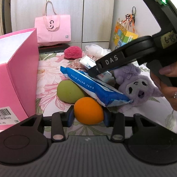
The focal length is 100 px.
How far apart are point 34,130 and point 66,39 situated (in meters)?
0.837

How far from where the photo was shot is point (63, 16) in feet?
2.263

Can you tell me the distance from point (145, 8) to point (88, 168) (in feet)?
2.951

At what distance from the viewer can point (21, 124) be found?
6.9 cm

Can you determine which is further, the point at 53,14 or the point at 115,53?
the point at 53,14

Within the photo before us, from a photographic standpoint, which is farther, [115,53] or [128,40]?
[128,40]

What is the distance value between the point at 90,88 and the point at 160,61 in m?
0.100

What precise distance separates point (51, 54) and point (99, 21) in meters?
0.839

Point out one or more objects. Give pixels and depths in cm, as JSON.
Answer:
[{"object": "orange egg-shaped sponge", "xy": [88, 112], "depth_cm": 12.2}, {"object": "floral-print bedspread", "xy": [47, 76], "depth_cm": 24.5}]

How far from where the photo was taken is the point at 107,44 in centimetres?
113.0

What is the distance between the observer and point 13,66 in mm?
83

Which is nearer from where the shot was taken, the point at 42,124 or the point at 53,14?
the point at 42,124

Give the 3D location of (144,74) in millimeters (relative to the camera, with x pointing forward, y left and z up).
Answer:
(295, -185, 45)

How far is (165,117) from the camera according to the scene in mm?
165

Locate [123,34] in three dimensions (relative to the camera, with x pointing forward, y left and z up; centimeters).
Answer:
(68.6, -27.9, 42.3)

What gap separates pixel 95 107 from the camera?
124mm

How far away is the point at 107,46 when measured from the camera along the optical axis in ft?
3.762

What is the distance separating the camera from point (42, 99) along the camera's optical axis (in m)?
0.185
